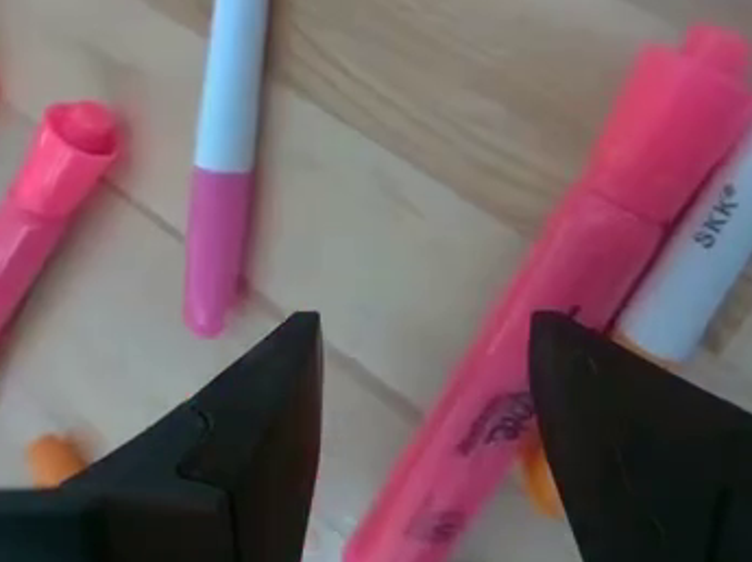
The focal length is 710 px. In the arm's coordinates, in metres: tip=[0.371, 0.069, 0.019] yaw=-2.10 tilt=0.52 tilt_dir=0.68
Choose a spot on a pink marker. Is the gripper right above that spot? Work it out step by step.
Pink marker: pixel (574, 297)
Spot straight below the gripper: (487, 284)
Error right in the image ≈ 0.019 m
Error up in the image ≈ 0.004 m
Image right, in the arm's axes = (cos(yaw), sin(yaw)) = (cos(-2.10), sin(-2.10)) = (-0.505, -0.863)
Image up, in the arm's axes = (-sin(yaw), cos(yaw)) = (0.863, -0.505)
Move = error right * image right + error up * image up = 0.019 * (-0.505, -0.863) + 0.004 * (0.863, -0.505) = (-0.006, -0.018) m
Target = tip + move = (0.371, 0.069) + (-0.006, -0.018) = (0.365, 0.051) m
Length of the move = sqrt((-0.006)^2 + (-0.018)^2) = 0.019 m
Lined up (within 0.02 m)? 0.019 < 0.02, so yes
